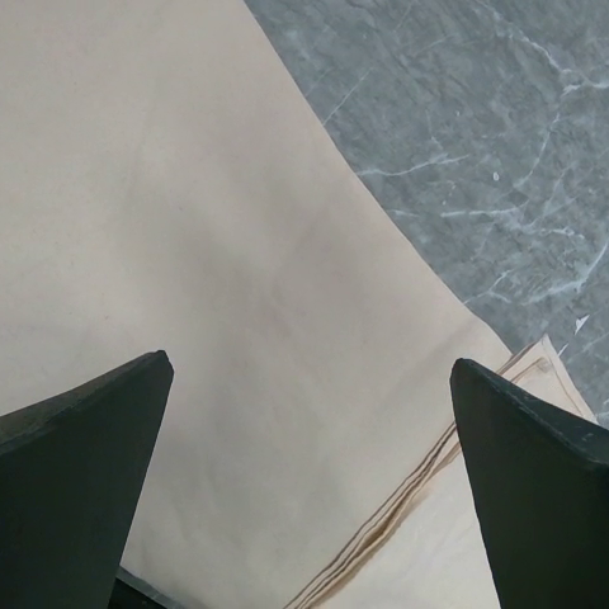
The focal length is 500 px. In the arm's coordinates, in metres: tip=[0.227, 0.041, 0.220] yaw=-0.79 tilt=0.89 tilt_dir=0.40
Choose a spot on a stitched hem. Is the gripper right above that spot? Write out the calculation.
Stitched hem: at (433, 471)
Spot straight below the gripper: (191, 311)
Error right in the picture ≈ 0.154 m
Error up in the picture ≈ -0.110 m
Picture right, in the arm's axes = (cos(yaw), sin(yaw)) = (cos(-0.79), sin(-0.79)) = (0.704, -0.710)
Picture up, in the arm's axes = (-sin(yaw), cos(yaw)) = (0.710, 0.704)
Move = error right × picture right + error up × picture up = 0.154 × (0.704, -0.710) + (-0.110) × (0.710, 0.704) = (0.030, -0.187) m
Target = tip + move = (0.227, 0.041) + (0.030, -0.187) = (0.257, -0.146) m
Length of the move = √(0.030² + (-0.187)²) = 0.189 m
Lined up (within 0.02 m)? 0.189 ≥ 0.02, so no
